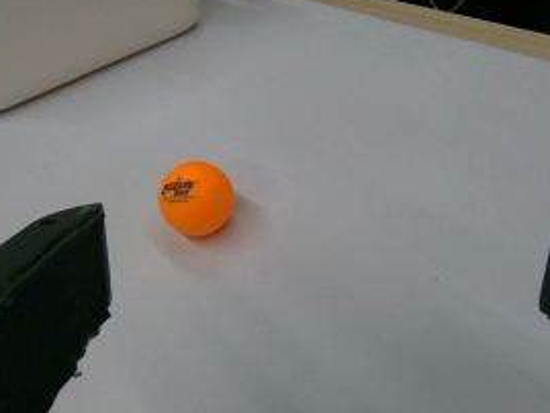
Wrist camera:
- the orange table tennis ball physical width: 3.8 centimeters
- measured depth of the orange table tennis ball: 22.0 centimeters
